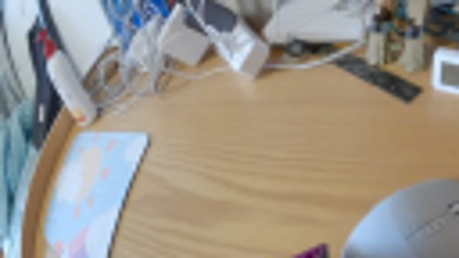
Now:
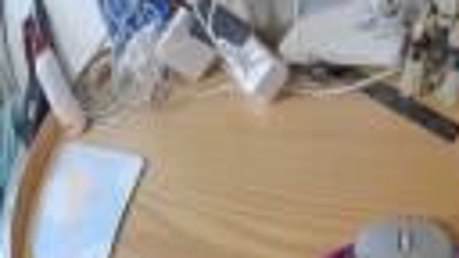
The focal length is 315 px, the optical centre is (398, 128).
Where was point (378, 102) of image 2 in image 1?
[346, 71]
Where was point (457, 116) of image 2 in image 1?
[416, 80]
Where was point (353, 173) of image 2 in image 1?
[321, 132]
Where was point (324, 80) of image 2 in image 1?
[301, 56]
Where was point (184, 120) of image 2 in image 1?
[183, 100]
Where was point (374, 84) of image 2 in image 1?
[345, 56]
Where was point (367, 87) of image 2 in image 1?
[338, 59]
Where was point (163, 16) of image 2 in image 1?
[163, 12]
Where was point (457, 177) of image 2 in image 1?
[411, 132]
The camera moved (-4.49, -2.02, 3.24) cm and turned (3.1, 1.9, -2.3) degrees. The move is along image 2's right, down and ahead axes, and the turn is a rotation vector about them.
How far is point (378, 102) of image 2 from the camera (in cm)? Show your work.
In image 1: (346, 71)
Lens distortion: small
Corrected for the turn = (346, 71) rotated by (-3.1, -1.9, 2.3) degrees = (338, 86)
Shift in x = 338 - 378 = -40 px
Pixels from centre = 338 - 398 = -60 px
Depth = (focal length * move right - pixels from centre * move ahead) / shift = (315 * (-4.49) - (-60) * 3.24) / (-40) = (-1414.35 - (-194.4)) / (-40) = -1219.95 / (-40) = 30.5 cm
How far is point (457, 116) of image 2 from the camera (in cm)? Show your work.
In image 1: (416, 80)
Lens distortion: small
Corrected for the turn = (416, 80) rotated by (-3.1, -1.9, 2.3) degrees = (407, 98)
Shift in x = 407 - 457 = -50 px
Pixels from centre = 407 - 398 = 9 px
Depth = (focal length * move right - pixels from centre * move ahead) / shift = (315 * (-4.49) - 9 * 3.24) / (-50) = (-1414.35 - 29.16) / (-50) = -1443.51 / (-50) = 28.9 cm
